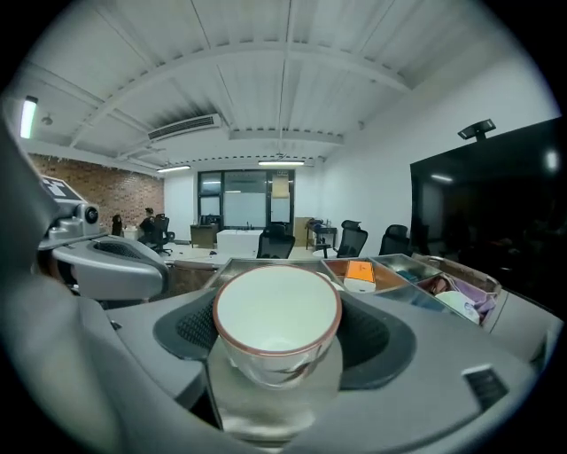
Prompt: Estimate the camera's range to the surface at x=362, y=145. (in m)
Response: That's 1.886 meters.

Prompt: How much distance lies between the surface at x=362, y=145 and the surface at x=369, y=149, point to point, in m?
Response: Approximately 0.219 meters.

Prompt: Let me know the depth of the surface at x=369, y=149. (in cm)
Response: That's 173.1 centimeters.

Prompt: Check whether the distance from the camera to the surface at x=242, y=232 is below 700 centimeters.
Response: yep

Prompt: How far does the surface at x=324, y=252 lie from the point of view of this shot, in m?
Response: I'd estimate 2.058 meters.

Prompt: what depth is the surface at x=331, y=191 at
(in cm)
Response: Approximately 322.3 centimeters.

